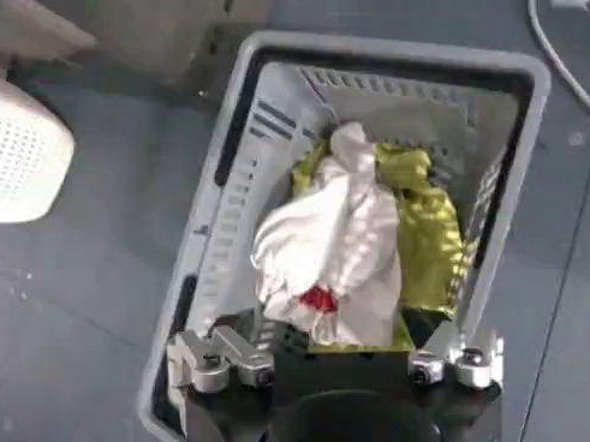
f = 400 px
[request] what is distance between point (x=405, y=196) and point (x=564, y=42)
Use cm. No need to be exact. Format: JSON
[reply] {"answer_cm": 24}
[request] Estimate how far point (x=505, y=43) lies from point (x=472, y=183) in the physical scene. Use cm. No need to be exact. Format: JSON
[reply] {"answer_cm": 17}
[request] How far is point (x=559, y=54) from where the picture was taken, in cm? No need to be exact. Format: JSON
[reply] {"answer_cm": 43}
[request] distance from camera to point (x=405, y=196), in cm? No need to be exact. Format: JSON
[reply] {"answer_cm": 47}
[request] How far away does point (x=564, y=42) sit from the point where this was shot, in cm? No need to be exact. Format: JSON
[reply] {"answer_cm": 43}
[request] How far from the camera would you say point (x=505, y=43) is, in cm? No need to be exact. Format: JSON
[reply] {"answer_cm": 45}
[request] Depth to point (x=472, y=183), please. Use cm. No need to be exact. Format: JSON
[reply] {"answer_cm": 46}
